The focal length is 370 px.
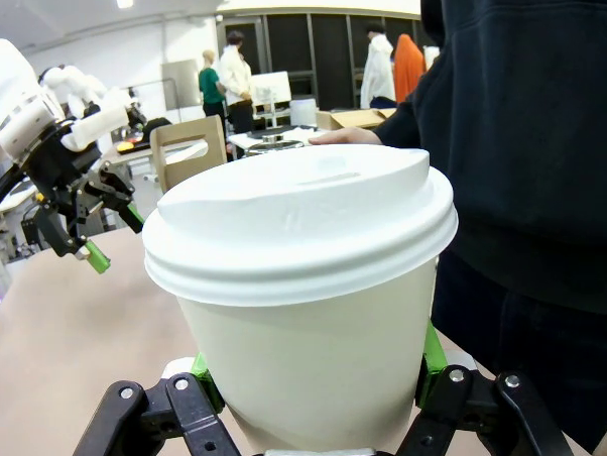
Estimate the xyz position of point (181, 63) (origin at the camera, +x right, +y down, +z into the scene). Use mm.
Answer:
(-2047, -2779, 5551)

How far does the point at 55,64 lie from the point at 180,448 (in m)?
6.607

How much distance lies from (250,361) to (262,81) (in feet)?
16.873

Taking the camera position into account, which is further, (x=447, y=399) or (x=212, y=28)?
(x=212, y=28)

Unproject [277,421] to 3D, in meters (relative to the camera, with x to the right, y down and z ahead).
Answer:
(-0.007, 0.054, 0.094)

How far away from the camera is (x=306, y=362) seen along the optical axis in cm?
8.0

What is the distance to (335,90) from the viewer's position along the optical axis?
271.60 inches

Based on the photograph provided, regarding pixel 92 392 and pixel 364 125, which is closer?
pixel 92 392

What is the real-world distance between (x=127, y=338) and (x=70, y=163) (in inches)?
8.58

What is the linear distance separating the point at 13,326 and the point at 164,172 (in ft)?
1.151

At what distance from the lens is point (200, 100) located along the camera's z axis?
5.839m

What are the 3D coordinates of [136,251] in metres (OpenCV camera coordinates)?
(-0.314, 0.044, 0.645)

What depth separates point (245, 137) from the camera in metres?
1.855

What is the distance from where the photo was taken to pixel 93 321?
0.441 meters

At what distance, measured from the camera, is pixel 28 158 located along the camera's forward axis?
32.0 cm

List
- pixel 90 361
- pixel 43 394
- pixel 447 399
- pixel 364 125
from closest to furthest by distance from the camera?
pixel 447 399
pixel 43 394
pixel 90 361
pixel 364 125

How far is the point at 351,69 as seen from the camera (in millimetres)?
6890

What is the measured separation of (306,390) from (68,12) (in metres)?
5.299

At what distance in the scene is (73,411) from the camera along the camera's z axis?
0.947ft

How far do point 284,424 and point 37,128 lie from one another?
0.392m

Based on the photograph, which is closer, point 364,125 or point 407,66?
point 364,125

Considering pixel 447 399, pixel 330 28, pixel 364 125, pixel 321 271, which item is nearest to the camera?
pixel 321 271

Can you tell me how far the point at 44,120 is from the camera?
316 mm
